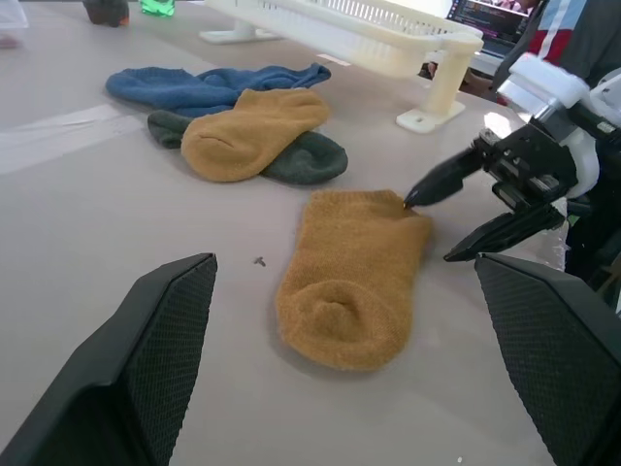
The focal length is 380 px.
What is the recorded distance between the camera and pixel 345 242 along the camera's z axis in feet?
0.815

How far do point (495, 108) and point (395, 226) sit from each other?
18.29 inches

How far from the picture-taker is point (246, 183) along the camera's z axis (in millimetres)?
303

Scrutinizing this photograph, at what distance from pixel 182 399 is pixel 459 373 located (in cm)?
16.2

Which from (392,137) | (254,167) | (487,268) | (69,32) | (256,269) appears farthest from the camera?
(69,32)

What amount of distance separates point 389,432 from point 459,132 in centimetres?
41.9

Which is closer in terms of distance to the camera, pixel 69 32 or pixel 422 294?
pixel 422 294

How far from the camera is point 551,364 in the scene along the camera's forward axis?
0.072 metres

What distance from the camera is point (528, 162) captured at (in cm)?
24.7

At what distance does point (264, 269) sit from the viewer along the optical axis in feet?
0.757

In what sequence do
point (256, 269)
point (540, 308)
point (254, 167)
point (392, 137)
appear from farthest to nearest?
point (392, 137) → point (254, 167) → point (256, 269) → point (540, 308)

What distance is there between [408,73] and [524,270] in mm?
395

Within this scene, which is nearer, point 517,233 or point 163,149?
point 517,233

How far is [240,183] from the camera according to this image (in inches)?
11.86

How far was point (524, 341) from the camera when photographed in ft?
0.267

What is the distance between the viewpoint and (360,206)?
0.280m

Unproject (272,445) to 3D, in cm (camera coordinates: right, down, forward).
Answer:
(-1.5, 8.3, 15.2)

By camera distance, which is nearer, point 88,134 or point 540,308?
point 540,308

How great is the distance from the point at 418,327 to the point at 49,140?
1.001ft

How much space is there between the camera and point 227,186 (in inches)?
11.56

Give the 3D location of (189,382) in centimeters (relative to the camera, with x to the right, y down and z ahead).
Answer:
(-2.6, 3.1, 8.1)

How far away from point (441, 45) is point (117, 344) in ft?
1.512

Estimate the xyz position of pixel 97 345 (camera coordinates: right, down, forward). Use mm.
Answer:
(-34, 18, 62)
